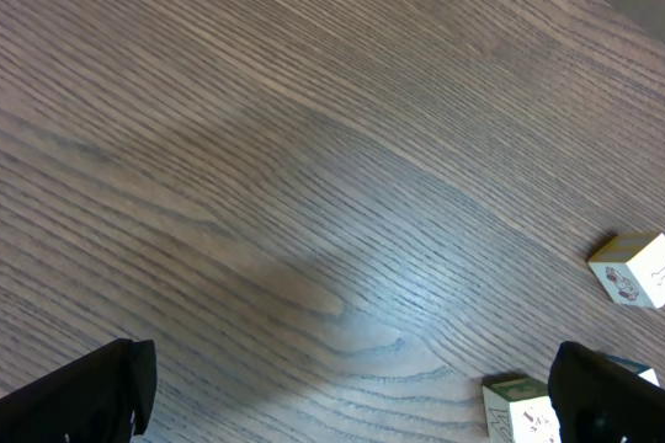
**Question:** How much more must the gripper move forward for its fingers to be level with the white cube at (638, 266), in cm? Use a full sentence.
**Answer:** Projected onto the approach axis, the distance from the fingertips to the white cube at (638, 266) comes to 11 cm.

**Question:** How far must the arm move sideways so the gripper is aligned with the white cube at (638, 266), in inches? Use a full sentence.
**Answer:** The sideways correction needed to align the end effector with the white cube at (638, 266) is 6 in to the right.

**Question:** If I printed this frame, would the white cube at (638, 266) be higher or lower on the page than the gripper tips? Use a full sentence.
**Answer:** In the frame, the white cube at (638, 266) appears higher than the gripper tips.

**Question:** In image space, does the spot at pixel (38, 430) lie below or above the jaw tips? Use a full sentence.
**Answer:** In the picture, the spot at pixel (38, 430) is below the jaw tips.

